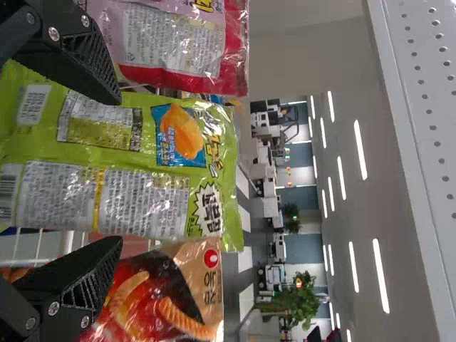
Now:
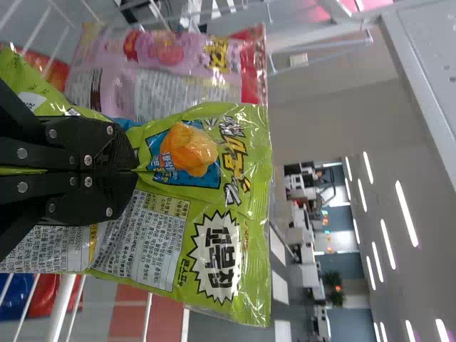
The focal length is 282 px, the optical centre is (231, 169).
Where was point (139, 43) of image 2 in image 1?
out of view
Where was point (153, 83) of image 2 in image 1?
[141, 20]
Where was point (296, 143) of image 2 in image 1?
[264, 80]
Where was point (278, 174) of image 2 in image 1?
[244, 111]
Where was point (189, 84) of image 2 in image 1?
[176, 22]
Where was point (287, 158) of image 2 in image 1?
[255, 95]
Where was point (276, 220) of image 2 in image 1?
[241, 157]
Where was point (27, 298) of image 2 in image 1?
hidden
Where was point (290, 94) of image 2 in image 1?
[261, 27]
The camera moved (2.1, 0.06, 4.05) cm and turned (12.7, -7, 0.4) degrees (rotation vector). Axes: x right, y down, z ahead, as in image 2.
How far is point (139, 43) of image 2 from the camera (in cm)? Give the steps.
Same point in image 1: out of view, so can't triangulate
Depth by eye ≈ 27.9 cm
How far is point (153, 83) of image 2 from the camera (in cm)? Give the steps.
Same point in image 1: (141, 20)
Lens distortion: small
With the camera's turn undone = (141, 20) rotated by (-12.7, 7, -0.4) degrees = (183, 96)
Parallax in x = 183 - 153 = 30 px
Pixels from centre = 183 - 231 = -48 px
Depth = (focal length · move right - pixels from centre · move ahead) / parallax = (282 · 2.1 - (-48) · 4.05) / 30 = (592.2 - (-194.4)) / 30 = 786.6 / 30 = 26.2 cm
